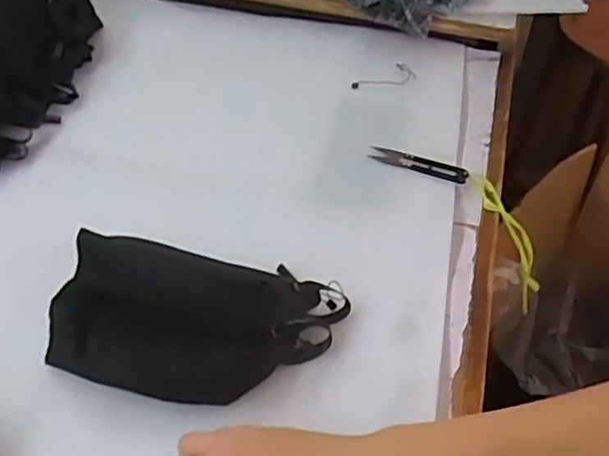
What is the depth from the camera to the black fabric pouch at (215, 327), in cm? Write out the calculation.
Edge pixels: (52, 299), (327, 352)
True span parallel to the image plane: about 21.7 cm
Span in the image = sqrt((327 - 52)^2 + (352 - 299)^2) = 280 px
Focal length: about 650 px
Distance = focal length * true span / span in the image = 650 * 21.7 / 280 = 50.4 cm
